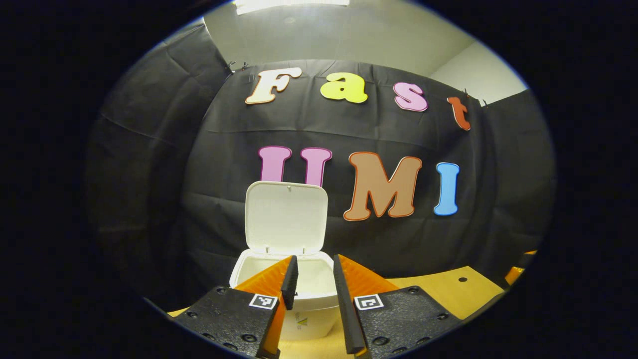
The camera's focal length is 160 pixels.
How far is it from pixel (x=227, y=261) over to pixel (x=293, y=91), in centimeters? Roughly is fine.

102cm

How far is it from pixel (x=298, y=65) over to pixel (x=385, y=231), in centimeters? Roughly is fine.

108cm

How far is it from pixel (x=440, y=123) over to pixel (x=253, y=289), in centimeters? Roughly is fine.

86cm

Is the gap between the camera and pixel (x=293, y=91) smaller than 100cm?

Yes

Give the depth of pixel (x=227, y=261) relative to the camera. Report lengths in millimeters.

606mm

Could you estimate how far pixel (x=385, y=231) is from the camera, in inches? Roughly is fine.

23in

